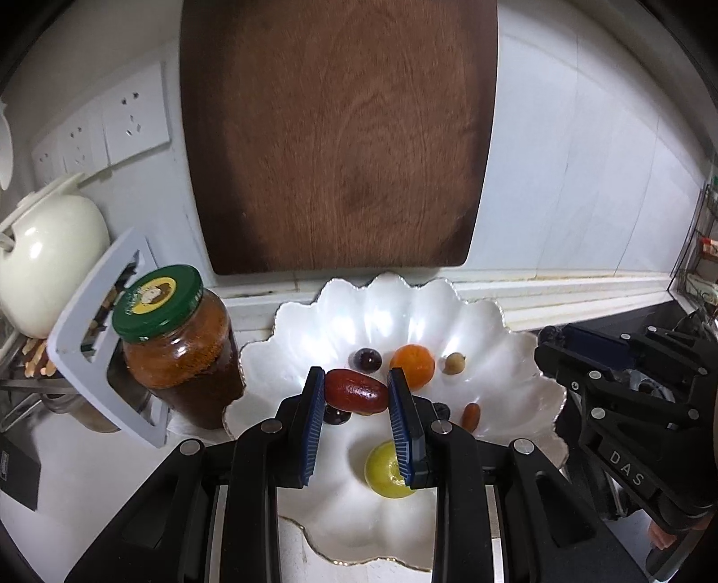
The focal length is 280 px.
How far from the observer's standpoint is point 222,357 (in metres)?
0.19

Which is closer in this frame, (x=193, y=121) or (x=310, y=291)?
(x=193, y=121)

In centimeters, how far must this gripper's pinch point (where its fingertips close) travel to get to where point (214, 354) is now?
11.9

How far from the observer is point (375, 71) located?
6.04 inches

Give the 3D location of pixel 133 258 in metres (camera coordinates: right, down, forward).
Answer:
(-0.225, -0.047, 0.209)

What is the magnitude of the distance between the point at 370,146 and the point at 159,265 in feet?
0.90

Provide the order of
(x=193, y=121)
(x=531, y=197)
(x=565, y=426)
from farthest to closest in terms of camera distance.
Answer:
(x=531, y=197) → (x=565, y=426) → (x=193, y=121)

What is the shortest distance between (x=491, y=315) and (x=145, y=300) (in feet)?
1.05

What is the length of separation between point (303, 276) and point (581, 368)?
281 mm

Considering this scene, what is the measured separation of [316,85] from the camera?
6.22 inches

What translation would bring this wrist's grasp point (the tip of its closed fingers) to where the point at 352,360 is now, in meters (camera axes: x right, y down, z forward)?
(-0.003, 0.024, 0.153)

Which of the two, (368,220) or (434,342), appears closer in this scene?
(368,220)

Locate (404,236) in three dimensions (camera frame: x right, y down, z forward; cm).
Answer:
(4.6, -6.4, 25.1)

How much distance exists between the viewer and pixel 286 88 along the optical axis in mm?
156

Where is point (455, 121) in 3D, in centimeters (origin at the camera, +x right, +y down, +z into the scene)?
(8.3, -15.2, 18.1)

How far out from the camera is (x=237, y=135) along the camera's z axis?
0.575 feet

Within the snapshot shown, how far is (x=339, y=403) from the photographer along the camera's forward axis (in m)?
0.11

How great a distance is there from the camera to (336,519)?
154mm

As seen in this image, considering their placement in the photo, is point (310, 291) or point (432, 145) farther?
point (310, 291)

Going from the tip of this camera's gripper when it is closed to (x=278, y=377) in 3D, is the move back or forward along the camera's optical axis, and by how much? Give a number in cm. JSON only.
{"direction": "forward", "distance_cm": 10.7}

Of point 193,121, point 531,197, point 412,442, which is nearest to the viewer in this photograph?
point 412,442

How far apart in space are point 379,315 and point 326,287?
0.222 feet

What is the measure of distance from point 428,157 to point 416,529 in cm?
29.8

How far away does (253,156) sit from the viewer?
190 mm

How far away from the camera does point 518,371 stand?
0.772 ft

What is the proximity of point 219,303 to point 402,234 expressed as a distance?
0.572 ft

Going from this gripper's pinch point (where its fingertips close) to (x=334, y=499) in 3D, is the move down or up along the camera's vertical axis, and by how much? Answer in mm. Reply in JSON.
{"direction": "down", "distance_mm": 117}
